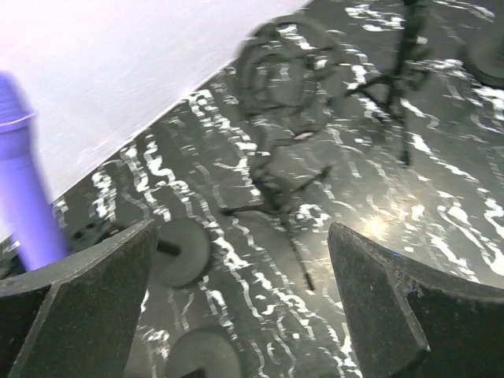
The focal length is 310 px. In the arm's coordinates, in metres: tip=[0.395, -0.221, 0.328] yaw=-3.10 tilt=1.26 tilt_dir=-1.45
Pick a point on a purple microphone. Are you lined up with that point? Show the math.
Purple microphone: at (25, 208)
Going straight down, the gripper lands at: (298, 283)
Error right in the image ≈ -0.181 m
Error up in the image ≈ 0.035 m
Image right, in the arm's axes = (cos(yaw), sin(yaw)) = (cos(-3.10), sin(-3.10)) = (-0.999, -0.042)
Image up, in the arm's axes = (-sin(yaw), cos(yaw)) = (0.042, -0.999)
Move = error right × image right + error up × image up = -0.181 × (-0.999, -0.042) + 0.035 × (0.042, -0.999) = (0.182, -0.027) m
New position = tip + move = (0.395, -0.221) + (0.182, -0.027) = (0.577, -0.248) m
Length of the move = √(0.182² + (-0.027)²) = 0.184 m
Lined up (within 0.02 m)? 0.184 ≥ 0.02, so no
